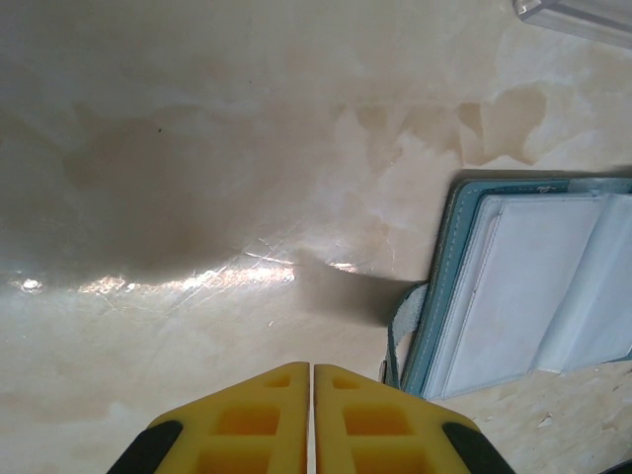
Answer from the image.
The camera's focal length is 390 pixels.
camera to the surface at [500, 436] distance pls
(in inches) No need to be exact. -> The surface at [500, 436] is at a depth of 9 in.
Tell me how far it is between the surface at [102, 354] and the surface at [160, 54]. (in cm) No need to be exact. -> The surface at [102, 354] and the surface at [160, 54] sit about 8 cm from each other.
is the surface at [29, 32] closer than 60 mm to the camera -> No.
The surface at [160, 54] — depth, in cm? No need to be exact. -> Seen from the camera, the surface at [160, 54] lies at a depth of 9 cm.
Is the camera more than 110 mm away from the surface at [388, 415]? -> No.
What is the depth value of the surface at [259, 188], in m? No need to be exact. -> Looking through the camera, the surface at [259, 188] is about 0.11 m away.
